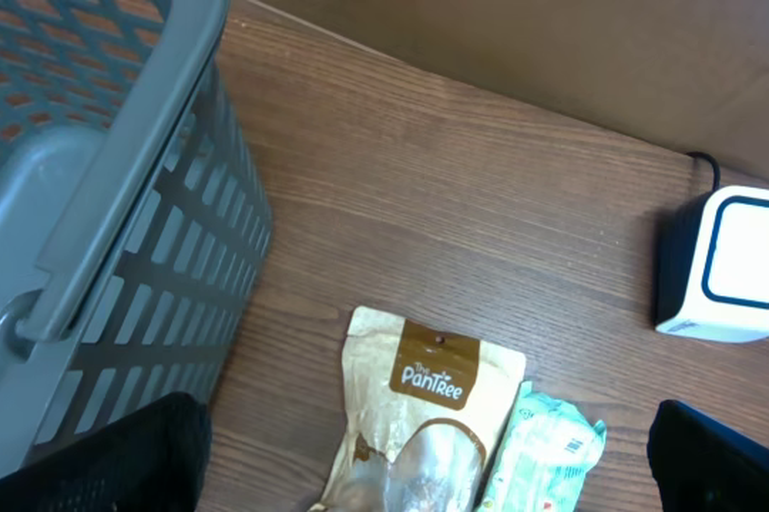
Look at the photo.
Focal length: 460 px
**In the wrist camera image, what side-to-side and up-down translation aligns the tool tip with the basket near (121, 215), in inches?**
left 3.5 inches / up 0.9 inches

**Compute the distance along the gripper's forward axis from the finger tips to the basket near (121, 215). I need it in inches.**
2.2 inches

